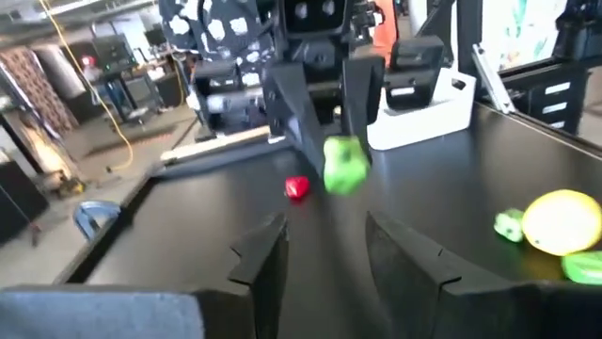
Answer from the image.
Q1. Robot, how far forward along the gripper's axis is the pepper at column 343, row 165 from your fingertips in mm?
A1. approx. 51 mm

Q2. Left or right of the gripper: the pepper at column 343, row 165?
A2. right

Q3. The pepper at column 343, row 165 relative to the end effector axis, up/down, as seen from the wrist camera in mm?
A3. up 6 mm

